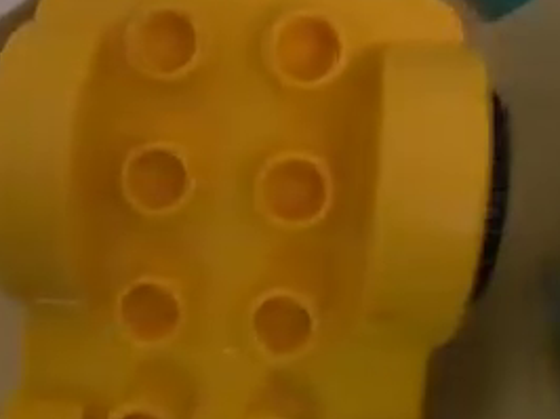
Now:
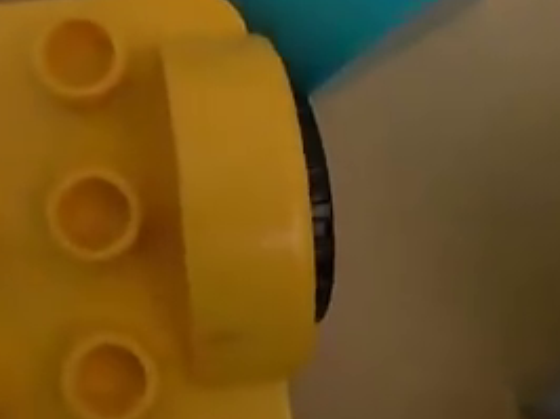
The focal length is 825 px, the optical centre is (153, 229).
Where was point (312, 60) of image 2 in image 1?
out of view
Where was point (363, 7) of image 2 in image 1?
out of view
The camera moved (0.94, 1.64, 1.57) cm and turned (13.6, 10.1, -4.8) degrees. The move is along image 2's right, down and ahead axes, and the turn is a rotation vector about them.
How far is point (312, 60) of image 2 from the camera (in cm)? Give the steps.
Same point in image 1: out of view, so can't triangulate
Depth ≈ 9.5 cm
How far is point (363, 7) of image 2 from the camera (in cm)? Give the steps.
Same point in image 1: out of view, so can't triangulate
Depth ≈ 8.7 cm
